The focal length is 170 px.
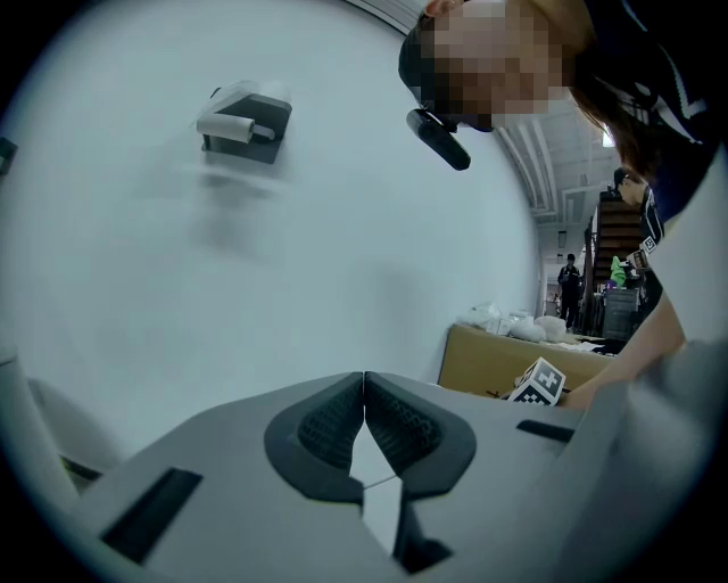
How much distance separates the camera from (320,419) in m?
0.066

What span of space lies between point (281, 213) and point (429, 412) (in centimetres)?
40.8

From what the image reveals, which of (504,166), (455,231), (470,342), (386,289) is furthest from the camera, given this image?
(504,166)

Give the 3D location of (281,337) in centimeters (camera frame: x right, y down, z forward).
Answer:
(-18.5, 11.0, 35.7)

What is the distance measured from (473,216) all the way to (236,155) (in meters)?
0.963

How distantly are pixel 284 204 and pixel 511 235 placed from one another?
1.597 metres

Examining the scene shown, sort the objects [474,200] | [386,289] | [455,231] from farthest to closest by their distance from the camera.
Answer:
[474,200], [455,231], [386,289]

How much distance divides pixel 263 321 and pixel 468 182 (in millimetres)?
1039

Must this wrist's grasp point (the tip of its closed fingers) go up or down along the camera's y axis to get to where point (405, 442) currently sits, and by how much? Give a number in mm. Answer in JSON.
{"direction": "down", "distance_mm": 23}

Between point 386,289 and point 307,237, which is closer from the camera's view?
point 307,237

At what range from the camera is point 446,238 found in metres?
0.628

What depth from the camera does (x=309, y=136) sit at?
342 mm

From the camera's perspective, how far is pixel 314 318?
0.394 m

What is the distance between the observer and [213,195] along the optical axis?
0.260 meters

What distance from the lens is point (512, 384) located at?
42.4cm

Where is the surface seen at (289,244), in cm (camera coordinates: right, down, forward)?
(-16.3, -9.7, 35.3)

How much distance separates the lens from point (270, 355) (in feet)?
1.130

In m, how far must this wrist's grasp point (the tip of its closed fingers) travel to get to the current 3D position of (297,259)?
0.321

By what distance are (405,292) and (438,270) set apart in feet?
0.606

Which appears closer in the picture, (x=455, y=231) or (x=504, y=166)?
(x=455, y=231)

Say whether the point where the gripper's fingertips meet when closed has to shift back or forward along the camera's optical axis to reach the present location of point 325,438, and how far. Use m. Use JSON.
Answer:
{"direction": "back", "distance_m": 0.042}

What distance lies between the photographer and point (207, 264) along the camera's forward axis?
0.889 feet

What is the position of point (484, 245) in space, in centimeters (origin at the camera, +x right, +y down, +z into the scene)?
(65.7, -23.6, 81.4)

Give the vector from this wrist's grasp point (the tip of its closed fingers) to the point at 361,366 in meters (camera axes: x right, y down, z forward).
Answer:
(-0.016, 0.171, 0.362)

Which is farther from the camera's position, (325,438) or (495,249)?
(495,249)

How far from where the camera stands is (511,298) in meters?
1.171

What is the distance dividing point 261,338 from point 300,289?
0.140 metres
